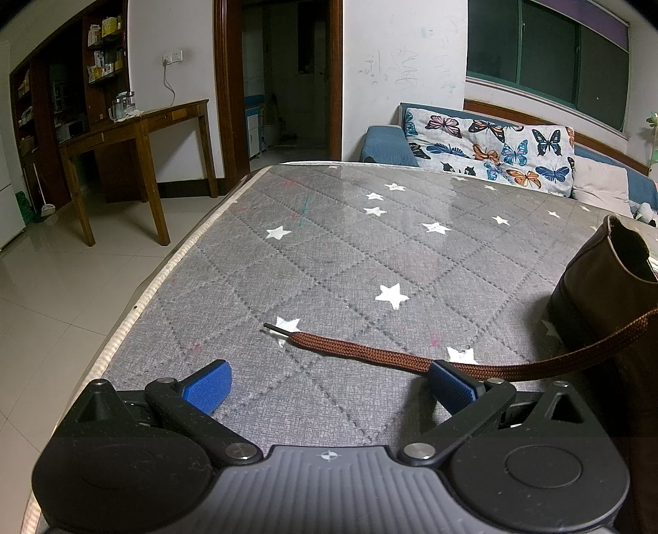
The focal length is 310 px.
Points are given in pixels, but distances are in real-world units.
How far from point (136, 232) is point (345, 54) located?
1836 millimetres

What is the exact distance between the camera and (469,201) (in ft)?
1.182

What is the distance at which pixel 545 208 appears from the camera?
372mm

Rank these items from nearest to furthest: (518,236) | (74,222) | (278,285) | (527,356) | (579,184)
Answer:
(527,356) → (278,285) → (518,236) → (579,184) → (74,222)

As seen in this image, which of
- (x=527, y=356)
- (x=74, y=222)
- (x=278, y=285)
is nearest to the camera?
(x=527, y=356)

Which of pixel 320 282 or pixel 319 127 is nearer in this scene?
pixel 320 282

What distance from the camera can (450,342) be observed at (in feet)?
0.569

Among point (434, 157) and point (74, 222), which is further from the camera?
point (74, 222)

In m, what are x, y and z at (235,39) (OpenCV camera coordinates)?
(-0.678, -1.768, 1.538)

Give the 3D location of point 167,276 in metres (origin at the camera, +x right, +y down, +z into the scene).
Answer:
(-0.133, -0.010, 0.224)

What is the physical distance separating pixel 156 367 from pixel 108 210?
2.946m

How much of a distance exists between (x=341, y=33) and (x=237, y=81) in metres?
0.837

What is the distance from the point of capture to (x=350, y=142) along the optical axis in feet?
6.073

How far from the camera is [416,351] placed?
169 mm

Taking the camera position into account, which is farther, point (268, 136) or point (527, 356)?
point (268, 136)

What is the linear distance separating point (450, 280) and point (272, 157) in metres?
3.165

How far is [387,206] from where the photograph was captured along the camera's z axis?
1.082ft

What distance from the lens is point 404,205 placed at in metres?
0.335

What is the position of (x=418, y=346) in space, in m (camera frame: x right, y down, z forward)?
(0.051, 0.034, 0.172)

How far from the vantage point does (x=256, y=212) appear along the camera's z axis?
0.317 metres

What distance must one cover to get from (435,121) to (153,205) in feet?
5.421

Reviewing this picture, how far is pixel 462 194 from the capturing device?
381 millimetres

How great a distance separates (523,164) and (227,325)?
191.0 cm
